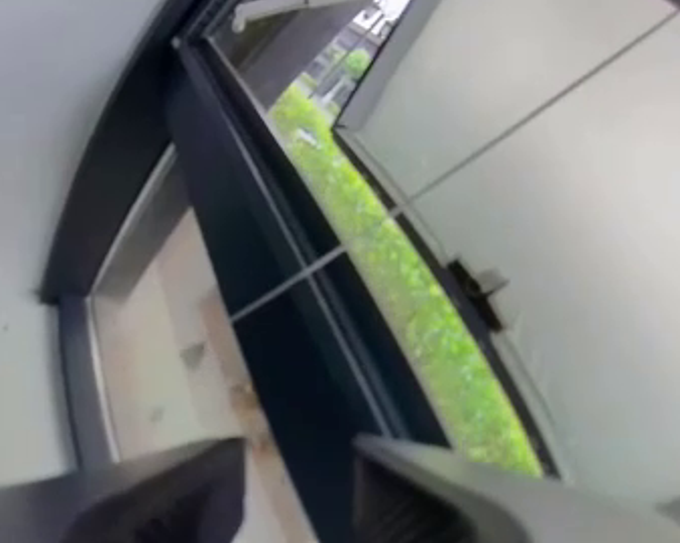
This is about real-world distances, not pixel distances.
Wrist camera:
(1) Measure the straight-line distance from the spot at (285,279) to the spot at (239,126). Reply in plain English.
Solution: The distance of the spot at (285,279) from the spot at (239,126) is about 151mm.
(2) Say how far the spot at (109,227) is from the spot at (436,430). Reply in plain English.
Solution: The distance of the spot at (109,227) from the spot at (436,430) is about 664mm.
(3) Give me the depth of the spot at (99,138). Reply in plain English.
Solution: The z-distance from the camera to the spot at (99,138) is 377mm.
(4) Looking from the camera, how much further away is the spot at (239,126) than the spot at (331,449)? Reply in plain English.
Solution: The depth of the spot at (239,126) exceeds that of the spot at (331,449) by 85mm.
(5) How far away from the viewer does the spot at (285,279) sit? Reply in plain English.
Solution: From where the picture was taken, the spot at (285,279) is about 176mm away.
(6) Next, the distance between the spot at (331,449) and the spot at (99,138). Reply in plain English.
Solution: The distance separating the spot at (331,449) and the spot at (99,138) is roughly 539mm.
(7) camera to the spot at (436,430) distance pls
Reply in plain English.
Solution: The spot at (436,430) sits 138mm from the camera.
